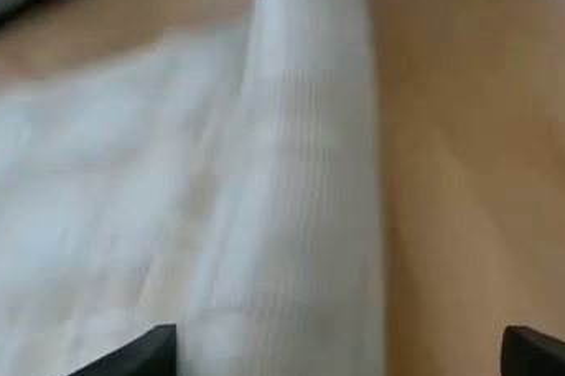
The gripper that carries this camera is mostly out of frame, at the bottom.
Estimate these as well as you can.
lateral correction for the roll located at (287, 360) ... left
